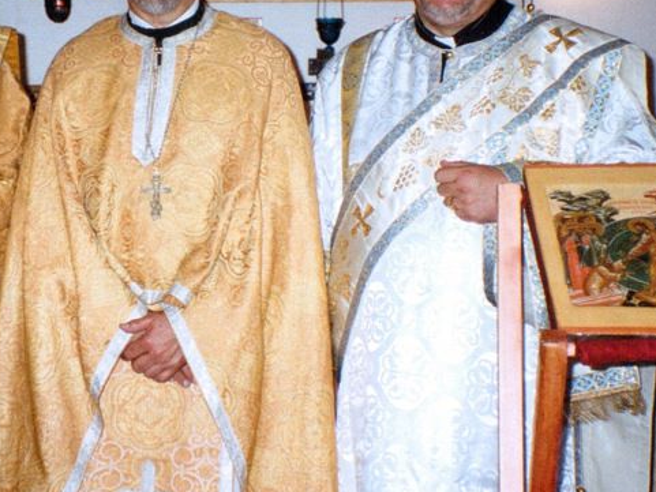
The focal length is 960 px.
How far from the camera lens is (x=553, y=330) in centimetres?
165

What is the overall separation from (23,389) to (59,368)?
0.13 metres

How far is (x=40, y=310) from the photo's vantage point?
239 centimetres

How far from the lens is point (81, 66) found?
2484mm

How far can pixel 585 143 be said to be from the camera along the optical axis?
242 cm

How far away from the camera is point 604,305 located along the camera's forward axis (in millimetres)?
1666

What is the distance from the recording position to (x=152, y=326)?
2356mm

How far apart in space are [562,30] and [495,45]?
0.59 ft

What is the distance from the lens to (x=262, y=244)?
7.95ft

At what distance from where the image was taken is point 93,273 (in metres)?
2.39

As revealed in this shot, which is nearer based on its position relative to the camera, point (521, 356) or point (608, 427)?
point (521, 356)

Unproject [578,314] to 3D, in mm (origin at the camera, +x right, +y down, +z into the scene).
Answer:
(420, 112, 1657)

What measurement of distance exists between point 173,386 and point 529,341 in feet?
2.94

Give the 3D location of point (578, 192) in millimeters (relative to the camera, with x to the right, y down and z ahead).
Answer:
(462, -100, 1806)

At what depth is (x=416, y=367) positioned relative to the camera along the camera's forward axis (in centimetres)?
240

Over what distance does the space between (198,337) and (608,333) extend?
1076mm

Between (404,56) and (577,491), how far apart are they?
1.20 m

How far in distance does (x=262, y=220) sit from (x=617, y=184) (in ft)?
3.05

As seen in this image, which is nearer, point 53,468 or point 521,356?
point 521,356

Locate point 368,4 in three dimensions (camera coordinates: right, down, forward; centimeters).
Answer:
(21, -121, 477)

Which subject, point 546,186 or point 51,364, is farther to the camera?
point 51,364
